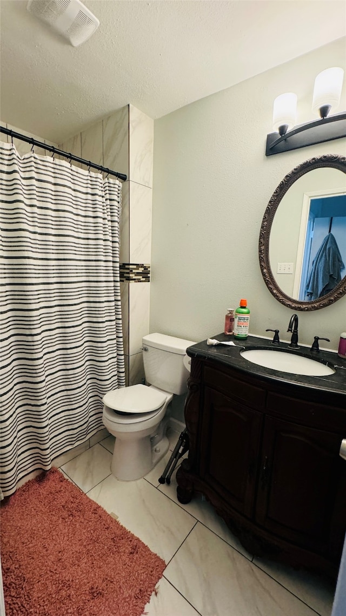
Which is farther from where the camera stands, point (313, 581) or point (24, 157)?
point (24, 157)

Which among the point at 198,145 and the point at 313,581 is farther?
the point at 198,145

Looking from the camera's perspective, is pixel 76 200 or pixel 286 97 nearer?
pixel 286 97

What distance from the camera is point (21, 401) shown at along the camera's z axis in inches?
51.4

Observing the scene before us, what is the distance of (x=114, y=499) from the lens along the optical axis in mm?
1296

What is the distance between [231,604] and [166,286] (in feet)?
5.22

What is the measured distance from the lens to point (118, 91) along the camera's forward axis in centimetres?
147

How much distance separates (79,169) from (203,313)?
3.86 feet

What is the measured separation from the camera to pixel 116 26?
1088 mm

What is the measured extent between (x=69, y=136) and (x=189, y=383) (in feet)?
7.29

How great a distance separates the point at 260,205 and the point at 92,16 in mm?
1118

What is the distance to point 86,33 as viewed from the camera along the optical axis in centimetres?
110

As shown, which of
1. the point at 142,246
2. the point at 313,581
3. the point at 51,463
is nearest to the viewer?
the point at 313,581

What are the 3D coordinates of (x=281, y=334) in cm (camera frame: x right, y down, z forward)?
(60, 15, 130)

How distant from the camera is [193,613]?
877 millimetres

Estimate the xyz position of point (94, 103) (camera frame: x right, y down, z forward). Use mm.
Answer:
(-521, -1362, 1588)

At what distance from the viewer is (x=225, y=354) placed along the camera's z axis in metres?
1.09

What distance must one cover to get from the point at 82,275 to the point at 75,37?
3.74 feet

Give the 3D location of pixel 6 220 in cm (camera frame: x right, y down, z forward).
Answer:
(-83, -44, 119)

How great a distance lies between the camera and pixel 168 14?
1.03 meters

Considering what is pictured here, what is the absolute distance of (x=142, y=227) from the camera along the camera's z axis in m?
1.78

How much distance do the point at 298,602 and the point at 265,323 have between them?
3.72 ft

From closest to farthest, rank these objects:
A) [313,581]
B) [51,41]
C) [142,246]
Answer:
[313,581] < [51,41] < [142,246]
